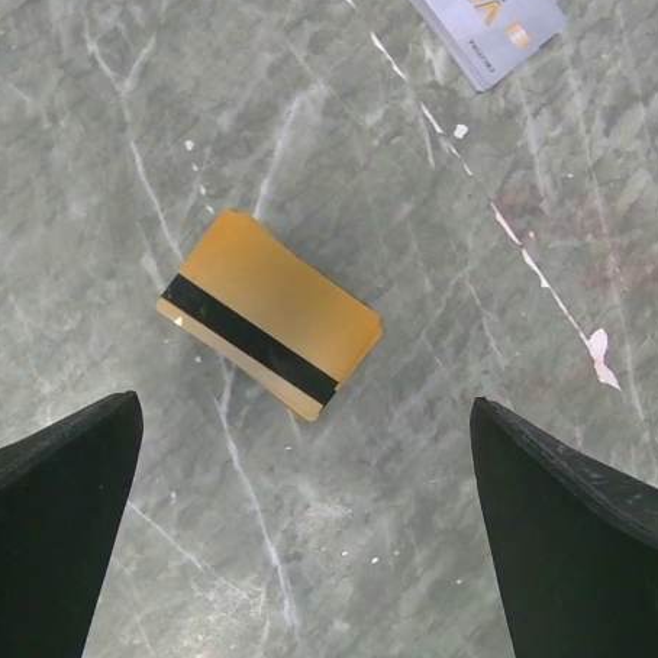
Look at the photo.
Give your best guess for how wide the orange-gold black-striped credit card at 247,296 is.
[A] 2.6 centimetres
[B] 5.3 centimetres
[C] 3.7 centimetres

B

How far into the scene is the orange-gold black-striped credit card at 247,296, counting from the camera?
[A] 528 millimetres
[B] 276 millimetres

B

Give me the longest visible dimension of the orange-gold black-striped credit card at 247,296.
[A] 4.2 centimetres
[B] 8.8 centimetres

B

